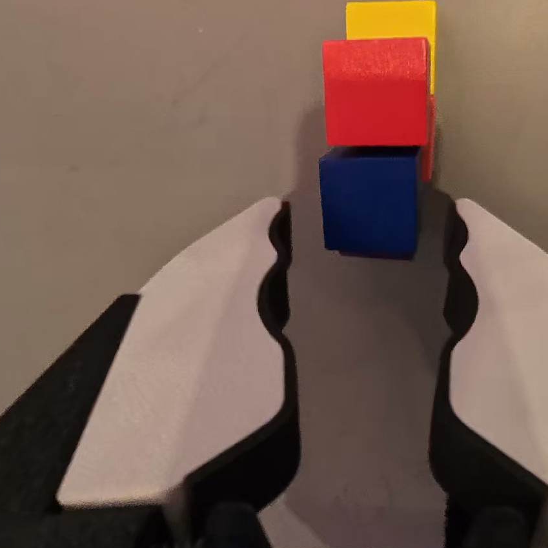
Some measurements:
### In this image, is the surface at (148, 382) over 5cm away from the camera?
yes

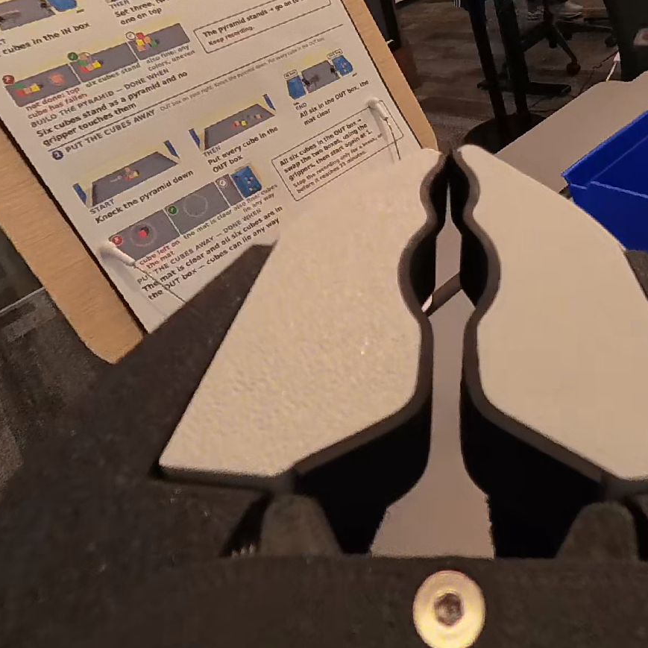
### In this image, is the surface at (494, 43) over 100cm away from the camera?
yes

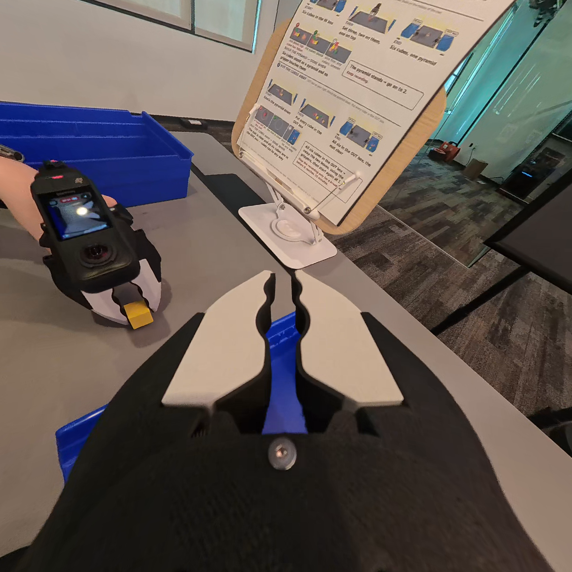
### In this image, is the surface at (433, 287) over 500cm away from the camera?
no

